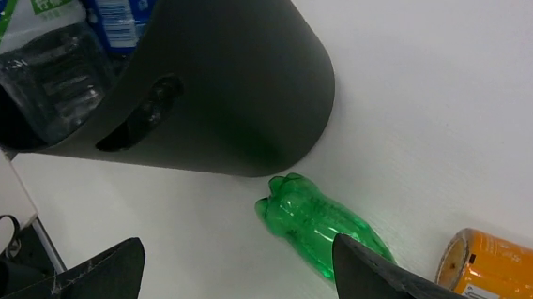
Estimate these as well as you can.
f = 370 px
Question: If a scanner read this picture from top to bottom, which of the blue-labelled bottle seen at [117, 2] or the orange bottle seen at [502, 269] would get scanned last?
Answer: the orange bottle

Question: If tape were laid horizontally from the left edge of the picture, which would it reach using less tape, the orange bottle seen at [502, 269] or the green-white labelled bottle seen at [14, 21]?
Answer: the green-white labelled bottle

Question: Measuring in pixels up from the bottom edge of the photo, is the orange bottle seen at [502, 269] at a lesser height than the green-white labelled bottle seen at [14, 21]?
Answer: yes

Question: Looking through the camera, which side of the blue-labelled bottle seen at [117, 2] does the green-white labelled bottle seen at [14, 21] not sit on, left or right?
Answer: right

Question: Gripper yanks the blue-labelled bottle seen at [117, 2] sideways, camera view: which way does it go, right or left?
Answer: right

